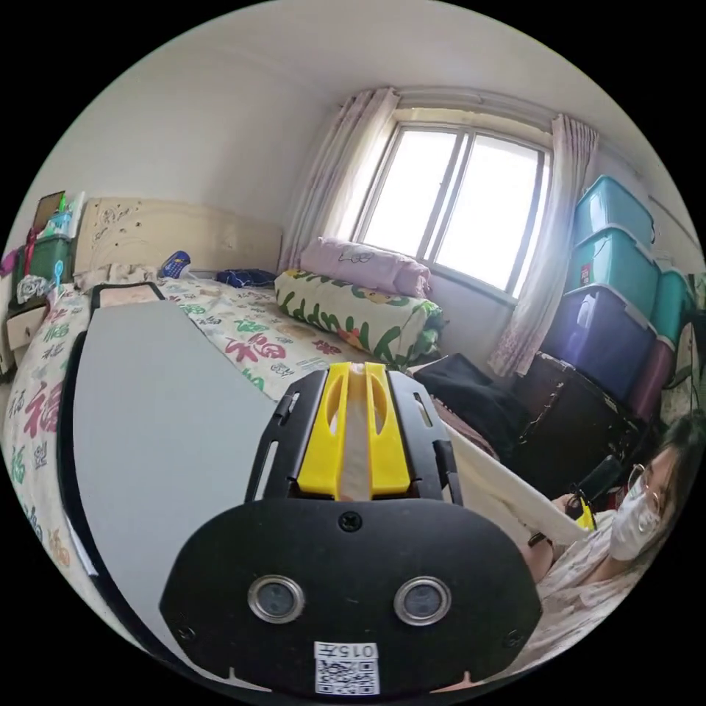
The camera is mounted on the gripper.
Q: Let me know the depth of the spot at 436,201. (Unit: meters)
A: 1.709 meters
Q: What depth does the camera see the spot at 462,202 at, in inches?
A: 62.4 inches
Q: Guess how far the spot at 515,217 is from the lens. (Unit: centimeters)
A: 133.4 centimeters
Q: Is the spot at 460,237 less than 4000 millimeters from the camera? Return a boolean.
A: true
